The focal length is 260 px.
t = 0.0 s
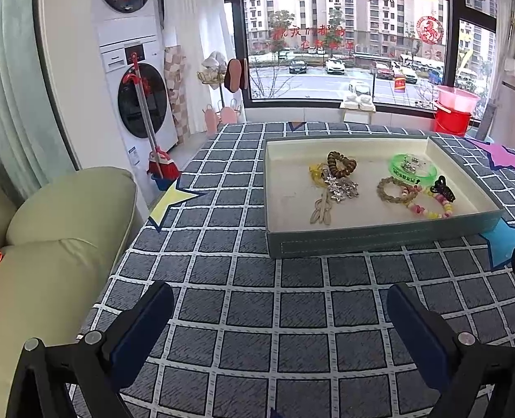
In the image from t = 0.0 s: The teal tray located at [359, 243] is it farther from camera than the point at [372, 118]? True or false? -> False.
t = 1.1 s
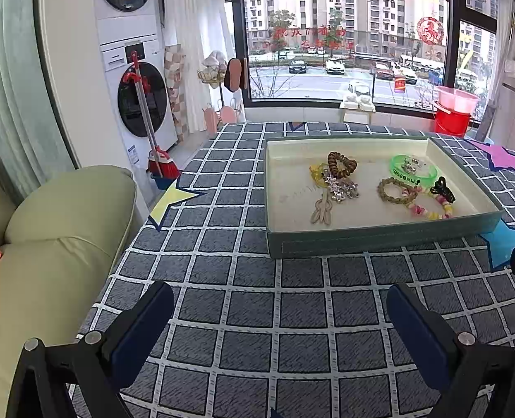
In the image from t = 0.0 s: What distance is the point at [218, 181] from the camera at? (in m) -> 0.360m.
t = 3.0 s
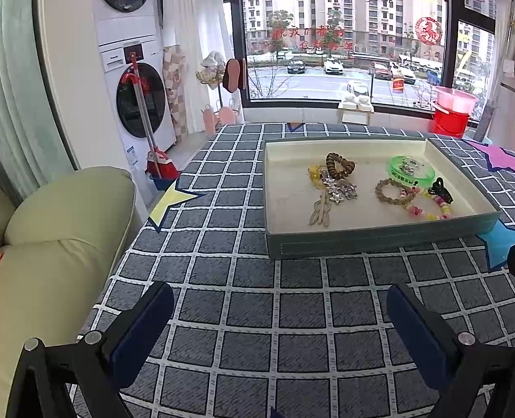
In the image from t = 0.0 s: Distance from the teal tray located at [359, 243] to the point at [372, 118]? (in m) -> 1.967m.
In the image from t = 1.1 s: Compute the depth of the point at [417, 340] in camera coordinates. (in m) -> 0.069m.
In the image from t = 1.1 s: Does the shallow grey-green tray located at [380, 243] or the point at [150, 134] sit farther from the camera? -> The point at [150, 134].
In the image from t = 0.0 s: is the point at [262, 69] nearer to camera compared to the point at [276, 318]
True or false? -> False.
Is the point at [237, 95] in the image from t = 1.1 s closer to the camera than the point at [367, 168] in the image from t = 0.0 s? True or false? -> False.
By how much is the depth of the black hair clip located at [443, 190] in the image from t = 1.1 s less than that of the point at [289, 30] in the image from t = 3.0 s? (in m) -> 1.368m.
